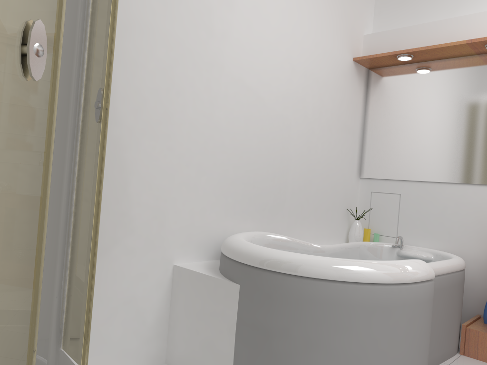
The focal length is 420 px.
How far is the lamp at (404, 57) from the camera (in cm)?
304.1
